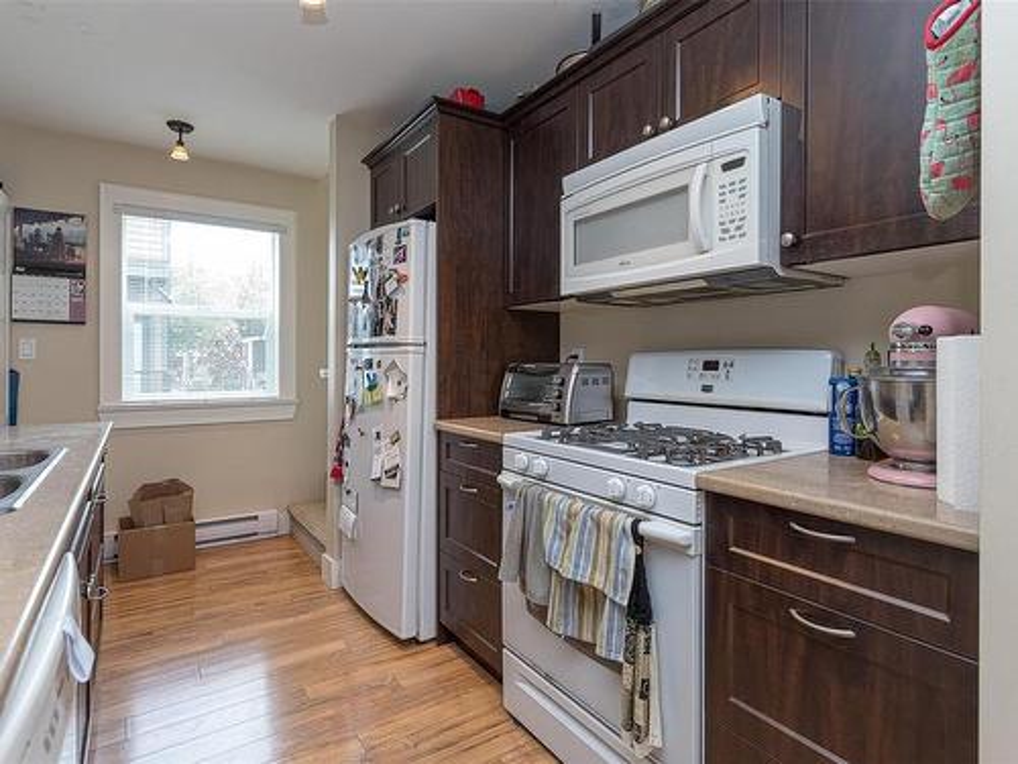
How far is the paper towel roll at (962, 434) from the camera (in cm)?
95.7
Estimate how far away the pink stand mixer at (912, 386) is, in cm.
117.2
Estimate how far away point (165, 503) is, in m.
3.064
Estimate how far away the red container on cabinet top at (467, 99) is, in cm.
238.4
